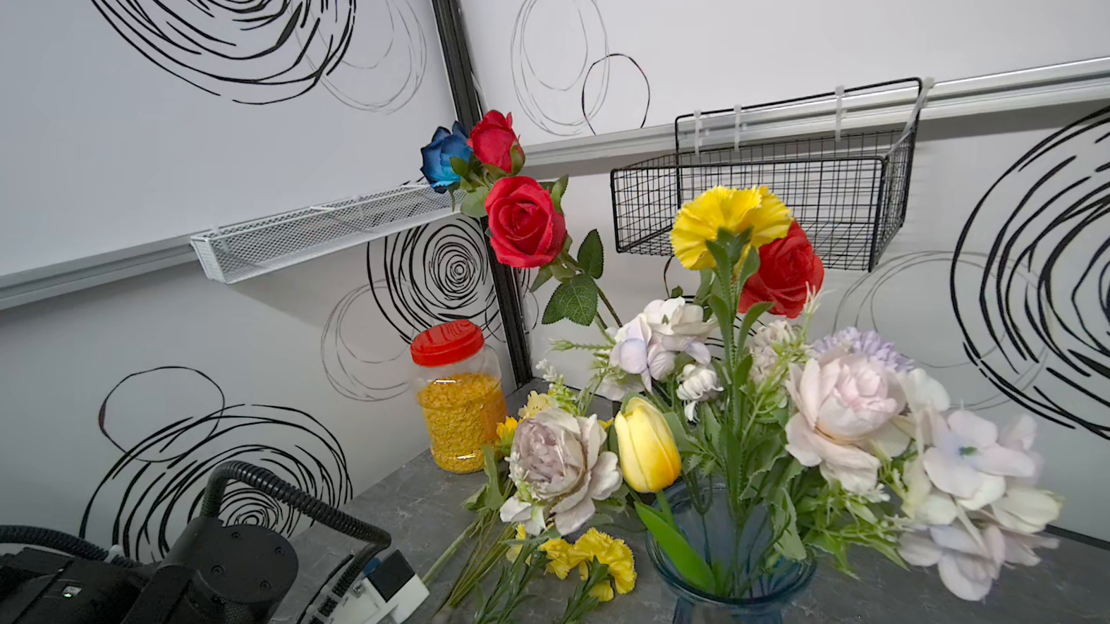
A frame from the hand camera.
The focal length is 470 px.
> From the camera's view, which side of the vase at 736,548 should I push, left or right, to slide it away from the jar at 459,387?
left
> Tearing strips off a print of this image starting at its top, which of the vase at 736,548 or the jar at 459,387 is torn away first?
the jar
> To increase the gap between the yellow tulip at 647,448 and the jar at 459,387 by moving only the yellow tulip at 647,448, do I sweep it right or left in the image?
right
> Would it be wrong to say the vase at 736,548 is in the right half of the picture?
no
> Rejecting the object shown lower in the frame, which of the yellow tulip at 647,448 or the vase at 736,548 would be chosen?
the yellow tulip
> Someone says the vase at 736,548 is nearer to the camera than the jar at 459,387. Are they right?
yes
